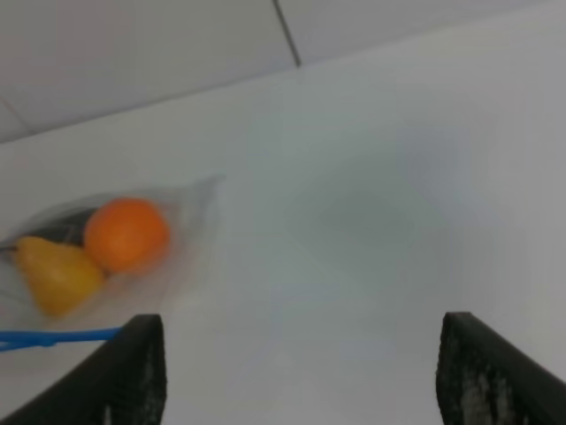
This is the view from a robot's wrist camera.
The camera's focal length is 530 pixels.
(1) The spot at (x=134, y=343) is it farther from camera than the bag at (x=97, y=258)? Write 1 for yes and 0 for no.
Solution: 0
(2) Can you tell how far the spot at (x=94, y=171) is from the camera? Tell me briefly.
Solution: Relative to the camera, the spot at (x=94, y=171) sits at a depth of 63.2 centimeters.
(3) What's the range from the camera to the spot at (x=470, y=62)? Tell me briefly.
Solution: The distance from the camera to the spot at (x=470, y=62) is 55.2 centimeters.
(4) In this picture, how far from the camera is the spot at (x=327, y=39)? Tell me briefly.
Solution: The range from the camera to the spot at (x=327, y=39) is 60.4 centimeters.
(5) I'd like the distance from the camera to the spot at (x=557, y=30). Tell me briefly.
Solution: The estimated depth of the spot at (x=557, y=30) from the camera is 54.2 centimeters.
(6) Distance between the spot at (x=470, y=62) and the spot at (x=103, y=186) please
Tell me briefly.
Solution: Going straight from the spot at (x=470, y=62) to the spot at (x=103, y=186) covers 42.0 centimeters.
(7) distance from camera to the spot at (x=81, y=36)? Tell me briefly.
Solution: Relative to the camera, the spot at (x=81, y=36) sits at a depth of 59.9 centimeters.
